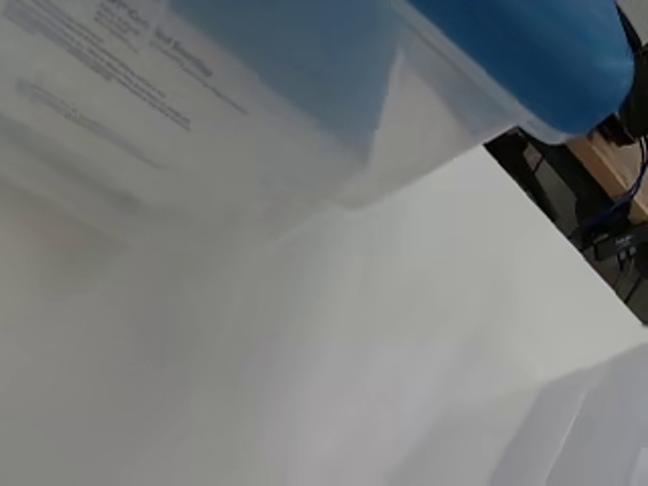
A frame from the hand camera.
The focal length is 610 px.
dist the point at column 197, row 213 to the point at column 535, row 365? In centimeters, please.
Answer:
around 28.4 centimeters
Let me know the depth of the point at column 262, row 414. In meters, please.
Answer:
around 0.300 meters
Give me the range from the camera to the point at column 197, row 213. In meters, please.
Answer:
around 0.333 meters
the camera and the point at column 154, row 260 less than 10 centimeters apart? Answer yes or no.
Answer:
no
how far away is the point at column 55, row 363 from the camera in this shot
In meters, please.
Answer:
around 0.252 meters
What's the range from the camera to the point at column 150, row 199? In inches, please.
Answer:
around 12.4 inches
